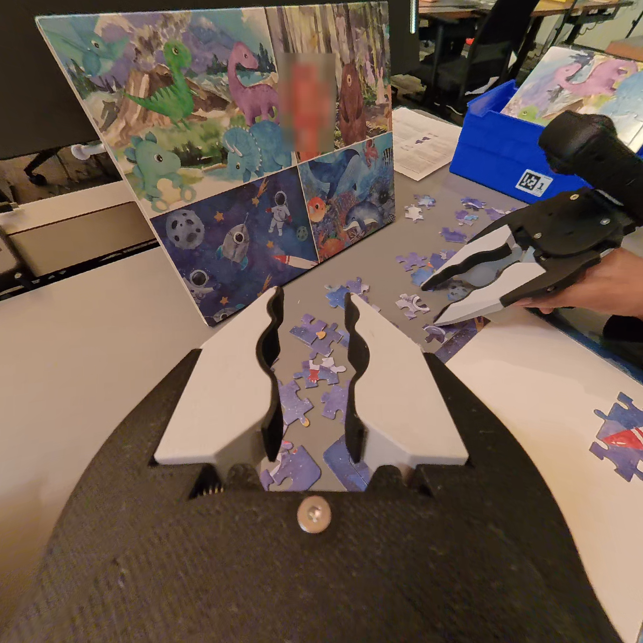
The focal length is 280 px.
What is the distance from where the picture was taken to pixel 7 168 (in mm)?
1652

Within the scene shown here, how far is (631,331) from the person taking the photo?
29.4 cm

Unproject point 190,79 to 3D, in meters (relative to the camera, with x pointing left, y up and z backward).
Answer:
(0.095, 0.175, -0.205)

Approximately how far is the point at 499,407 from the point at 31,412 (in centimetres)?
39.5

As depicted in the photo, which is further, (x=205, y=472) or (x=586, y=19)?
(x=586, y=19)

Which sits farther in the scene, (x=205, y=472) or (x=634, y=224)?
(x=634, y=224)

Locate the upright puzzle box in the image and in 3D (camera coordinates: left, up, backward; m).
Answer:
[216,132], at (0.084, 0.152, -0.227)

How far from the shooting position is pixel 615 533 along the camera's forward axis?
204mm

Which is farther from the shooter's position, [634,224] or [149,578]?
[634,224]

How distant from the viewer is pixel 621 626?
6.90 inches

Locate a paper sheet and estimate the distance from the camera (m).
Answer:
[423,142], 0.581 m

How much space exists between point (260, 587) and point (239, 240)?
0.870 feet

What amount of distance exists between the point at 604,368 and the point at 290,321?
1.057 ft

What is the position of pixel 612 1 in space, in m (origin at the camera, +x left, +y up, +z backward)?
(-2.908, 3.194, -2.842)

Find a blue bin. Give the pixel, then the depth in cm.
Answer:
[499, 150], 44.6 cm

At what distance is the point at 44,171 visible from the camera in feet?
5.369

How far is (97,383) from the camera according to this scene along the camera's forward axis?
24.3 centimetres

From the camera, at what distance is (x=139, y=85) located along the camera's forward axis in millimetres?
188

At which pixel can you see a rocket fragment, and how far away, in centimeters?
(630,437), 24.6 centimeters

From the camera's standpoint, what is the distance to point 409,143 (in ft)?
1.880

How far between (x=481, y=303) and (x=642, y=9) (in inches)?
275.84
